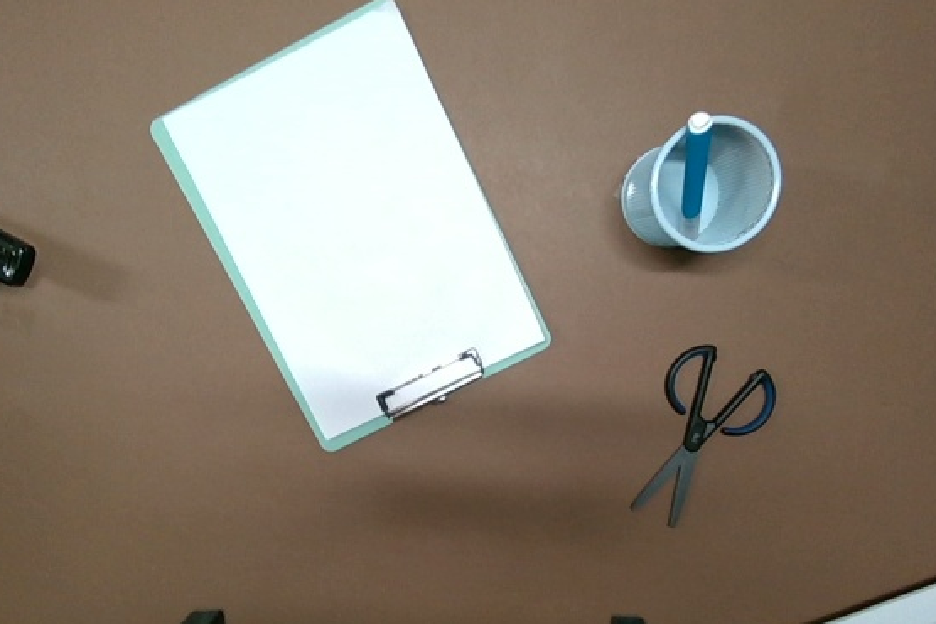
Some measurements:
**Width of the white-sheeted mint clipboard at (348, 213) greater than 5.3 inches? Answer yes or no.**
Yes

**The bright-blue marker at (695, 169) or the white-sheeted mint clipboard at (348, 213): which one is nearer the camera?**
The bright-blue marker is nearer the lens.

